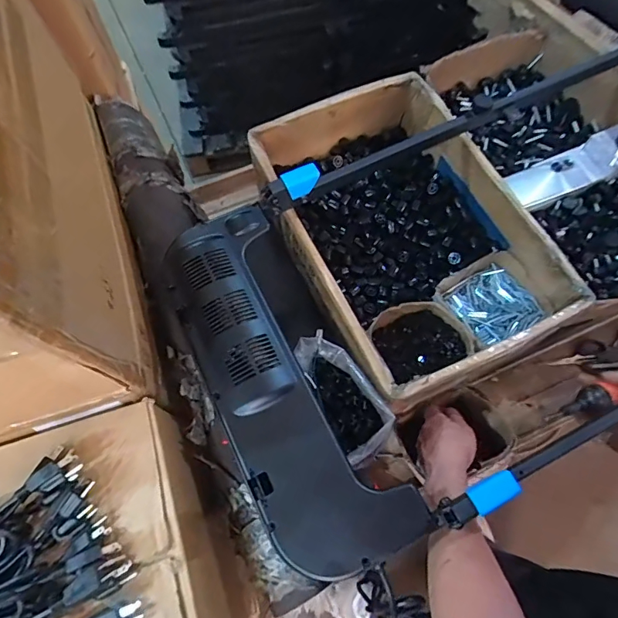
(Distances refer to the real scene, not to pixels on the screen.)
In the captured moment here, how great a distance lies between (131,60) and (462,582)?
98.40 inches

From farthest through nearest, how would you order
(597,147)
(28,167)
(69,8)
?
(597,147)
(69,8)
(28,167)

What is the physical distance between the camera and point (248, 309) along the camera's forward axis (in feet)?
1.934

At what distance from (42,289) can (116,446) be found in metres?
0.243

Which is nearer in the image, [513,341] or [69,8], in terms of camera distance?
[513,341]

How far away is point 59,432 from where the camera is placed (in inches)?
20.94

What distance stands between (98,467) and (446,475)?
42.2cm

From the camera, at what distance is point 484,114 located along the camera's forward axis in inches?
27.64

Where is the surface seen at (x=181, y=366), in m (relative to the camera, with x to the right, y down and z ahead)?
(-0.175, 0.079, 0.626)

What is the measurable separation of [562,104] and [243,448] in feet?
2.849

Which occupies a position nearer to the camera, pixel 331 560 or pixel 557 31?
pixel 331 560

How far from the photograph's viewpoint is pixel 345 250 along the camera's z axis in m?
0.843

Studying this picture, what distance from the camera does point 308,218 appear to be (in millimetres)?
833

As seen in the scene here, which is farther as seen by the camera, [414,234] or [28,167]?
[414,234]

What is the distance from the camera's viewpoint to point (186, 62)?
142.5 centimetres

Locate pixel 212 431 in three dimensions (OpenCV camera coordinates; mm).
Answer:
(-125, 159, 590)

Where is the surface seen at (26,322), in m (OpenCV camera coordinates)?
(-0.211, 0.010, 0.340)

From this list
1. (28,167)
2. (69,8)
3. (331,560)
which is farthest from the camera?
(69,8)

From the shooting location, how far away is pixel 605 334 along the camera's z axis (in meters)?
0.832

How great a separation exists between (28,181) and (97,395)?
9.26 inches

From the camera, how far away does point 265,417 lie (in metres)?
0.542

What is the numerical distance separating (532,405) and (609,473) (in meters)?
0.789

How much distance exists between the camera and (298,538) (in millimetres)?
495
